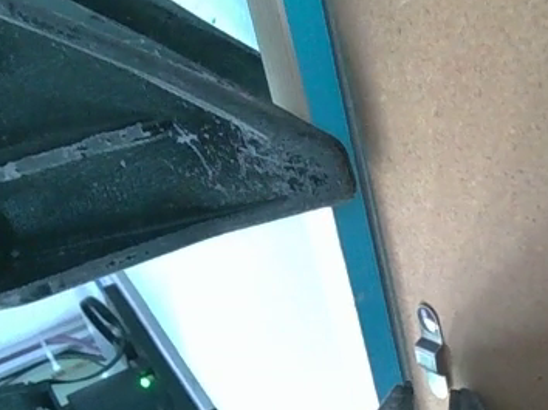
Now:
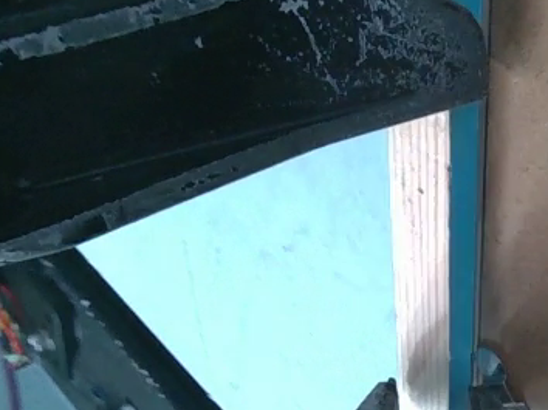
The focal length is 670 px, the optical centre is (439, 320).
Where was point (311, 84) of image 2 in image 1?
moved
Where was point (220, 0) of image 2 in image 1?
moved
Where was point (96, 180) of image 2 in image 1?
moved
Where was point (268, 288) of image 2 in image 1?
out of view
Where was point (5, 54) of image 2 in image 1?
moved
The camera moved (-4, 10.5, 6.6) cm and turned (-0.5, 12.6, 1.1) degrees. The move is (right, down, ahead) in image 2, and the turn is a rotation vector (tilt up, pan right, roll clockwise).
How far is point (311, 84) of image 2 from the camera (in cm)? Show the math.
Same point in image 1: it moved, so can't triangulate
Depth ≈ 10.2 cm
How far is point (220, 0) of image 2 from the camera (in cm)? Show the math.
Same point in image 1: it moved, so can't triangulate
Depth ≈ 9.2 cm
